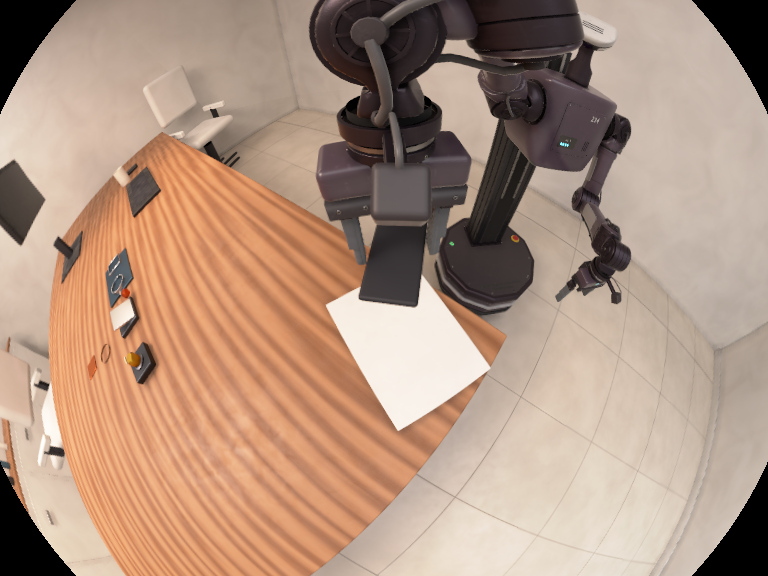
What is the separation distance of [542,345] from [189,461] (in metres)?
1.580

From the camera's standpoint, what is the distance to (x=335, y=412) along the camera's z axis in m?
0.440

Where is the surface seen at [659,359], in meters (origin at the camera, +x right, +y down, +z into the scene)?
(2.092, 0.543, 1.046)

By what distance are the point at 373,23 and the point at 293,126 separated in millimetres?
3192

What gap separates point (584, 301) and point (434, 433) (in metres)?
1.534

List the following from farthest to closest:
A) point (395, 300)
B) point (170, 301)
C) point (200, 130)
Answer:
point (200, 130) → point (170, 301) → point (395, 300)

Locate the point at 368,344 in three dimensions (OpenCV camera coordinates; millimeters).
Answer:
(-31, 112, 496)

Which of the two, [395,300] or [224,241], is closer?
[395,300]

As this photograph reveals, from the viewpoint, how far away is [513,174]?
0.816 m

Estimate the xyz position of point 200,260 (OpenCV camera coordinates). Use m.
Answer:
(-0.555, -0.083, 0.627)

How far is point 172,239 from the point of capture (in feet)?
2.240

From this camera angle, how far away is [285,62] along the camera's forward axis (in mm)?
2096

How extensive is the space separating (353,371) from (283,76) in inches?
138.91

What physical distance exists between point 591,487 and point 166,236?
239.6 centimetres

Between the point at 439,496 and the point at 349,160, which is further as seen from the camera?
the point at 439,496

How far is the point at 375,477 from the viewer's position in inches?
14.89

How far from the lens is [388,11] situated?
61 mm

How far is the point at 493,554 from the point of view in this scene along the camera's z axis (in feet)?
2.219

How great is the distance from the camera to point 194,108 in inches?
65.34

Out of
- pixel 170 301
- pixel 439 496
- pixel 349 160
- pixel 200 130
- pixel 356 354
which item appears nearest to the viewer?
pixel 349 160

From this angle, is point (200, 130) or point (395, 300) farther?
point (200, 130)

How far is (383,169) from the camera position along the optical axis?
0.091 meters

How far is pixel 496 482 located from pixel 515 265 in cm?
108.9
